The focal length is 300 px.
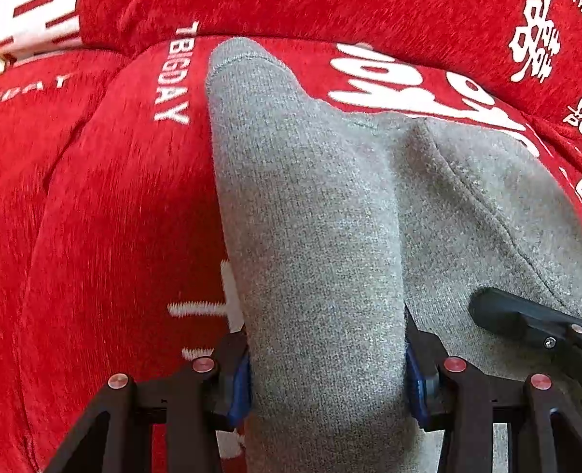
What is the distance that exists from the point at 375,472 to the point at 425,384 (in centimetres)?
3.4

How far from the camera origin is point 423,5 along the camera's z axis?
281 mm

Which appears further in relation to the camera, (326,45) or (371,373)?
(326,45)

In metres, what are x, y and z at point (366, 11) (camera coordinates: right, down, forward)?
(0.087, -0.293, 0.298)

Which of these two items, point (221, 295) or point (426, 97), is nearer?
point (221, 295)

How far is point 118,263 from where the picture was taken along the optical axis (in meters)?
0.16

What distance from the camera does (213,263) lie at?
173 millimetres

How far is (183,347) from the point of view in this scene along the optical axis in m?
0.15

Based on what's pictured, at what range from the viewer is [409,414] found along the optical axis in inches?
2.88

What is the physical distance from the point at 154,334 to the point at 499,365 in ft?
0.58

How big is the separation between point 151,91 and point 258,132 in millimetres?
221

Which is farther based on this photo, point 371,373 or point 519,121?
point 519,121

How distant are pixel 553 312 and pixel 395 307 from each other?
7.2 centimetres

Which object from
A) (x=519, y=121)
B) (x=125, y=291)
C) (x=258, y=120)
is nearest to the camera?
(x=258, y=120)

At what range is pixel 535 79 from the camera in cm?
37.2

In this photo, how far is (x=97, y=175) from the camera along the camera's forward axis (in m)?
0.20

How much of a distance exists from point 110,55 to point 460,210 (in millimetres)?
471

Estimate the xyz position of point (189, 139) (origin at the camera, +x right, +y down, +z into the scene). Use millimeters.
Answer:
(-82, -75, 218)

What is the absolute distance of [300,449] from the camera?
7.2 centimetres

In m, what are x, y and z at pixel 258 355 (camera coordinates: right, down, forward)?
(-0.010, 0.036, 0.085)

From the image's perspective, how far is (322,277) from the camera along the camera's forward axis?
0.283 feet

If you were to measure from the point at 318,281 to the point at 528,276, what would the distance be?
107mm

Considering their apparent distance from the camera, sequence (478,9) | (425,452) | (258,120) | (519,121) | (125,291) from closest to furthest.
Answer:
1. (425,452)
2. (258,120)
3. (125,291)
4. (478,9)
5. (519,121)
